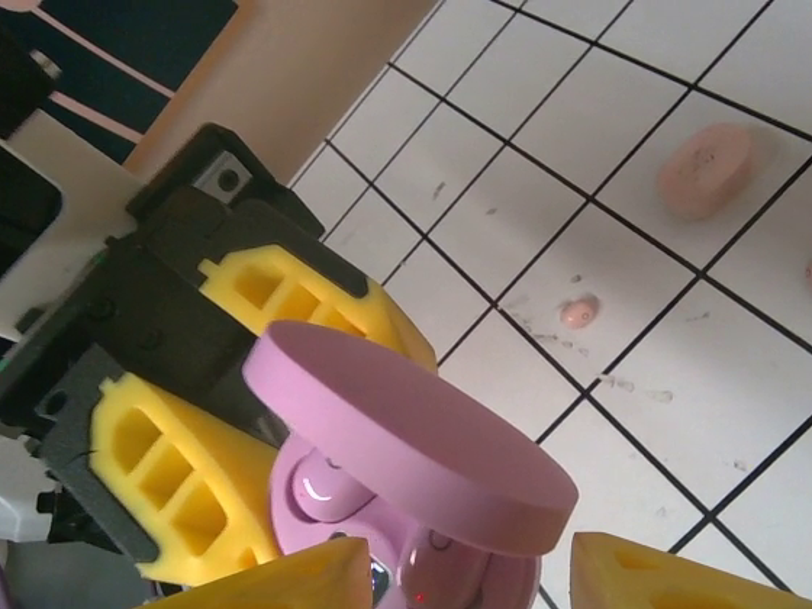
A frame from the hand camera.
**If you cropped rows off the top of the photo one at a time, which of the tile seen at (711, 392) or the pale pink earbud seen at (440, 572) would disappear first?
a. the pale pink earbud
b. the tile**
b.

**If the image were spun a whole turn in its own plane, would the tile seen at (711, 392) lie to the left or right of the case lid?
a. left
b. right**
b.

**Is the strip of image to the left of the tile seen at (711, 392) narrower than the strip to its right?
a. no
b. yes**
a.

